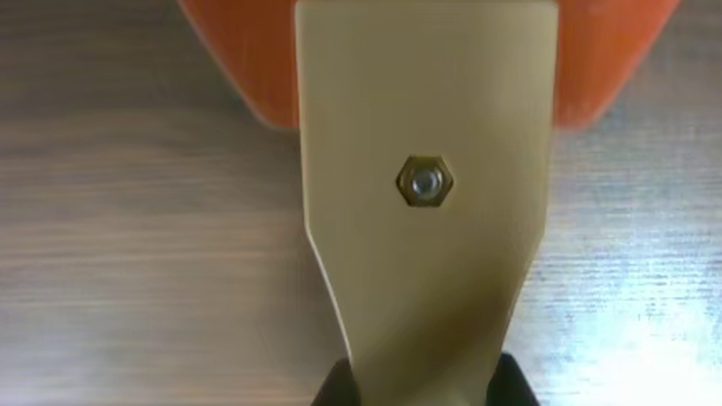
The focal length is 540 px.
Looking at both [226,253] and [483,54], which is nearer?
[483,54]

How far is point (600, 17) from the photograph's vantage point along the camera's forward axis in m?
0.069

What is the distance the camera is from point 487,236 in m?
0.072

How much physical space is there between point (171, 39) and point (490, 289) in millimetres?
89

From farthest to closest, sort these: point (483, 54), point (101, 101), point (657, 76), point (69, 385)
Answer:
point (69, 385) → point (101, 101) → point (657, 76) → point (483, 54)

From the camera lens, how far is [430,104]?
0.069 m

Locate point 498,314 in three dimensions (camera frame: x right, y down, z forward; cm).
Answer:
(1.9, 1.6, 7.5)

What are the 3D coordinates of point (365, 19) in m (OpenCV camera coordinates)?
(0.001, -0.023, 0.068)

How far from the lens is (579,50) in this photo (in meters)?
0.070

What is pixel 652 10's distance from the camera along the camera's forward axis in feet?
0.224

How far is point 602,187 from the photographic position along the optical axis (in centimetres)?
11.7

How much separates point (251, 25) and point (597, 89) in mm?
48

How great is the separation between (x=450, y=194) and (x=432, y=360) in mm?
25

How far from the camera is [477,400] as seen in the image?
3.09 inches

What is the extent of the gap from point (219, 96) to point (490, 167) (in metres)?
0.075

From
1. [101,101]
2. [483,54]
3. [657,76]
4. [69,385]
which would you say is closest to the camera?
[483,54]

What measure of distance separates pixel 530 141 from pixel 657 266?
75 millimetres

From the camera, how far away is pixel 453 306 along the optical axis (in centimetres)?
7.5

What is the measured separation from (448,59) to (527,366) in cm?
9.6

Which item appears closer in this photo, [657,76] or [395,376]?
[395,376]

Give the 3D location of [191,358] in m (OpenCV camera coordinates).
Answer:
(-0.044, 0.041, 0.149)

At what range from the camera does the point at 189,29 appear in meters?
0.119

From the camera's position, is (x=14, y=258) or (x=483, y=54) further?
(x=14, y=258)
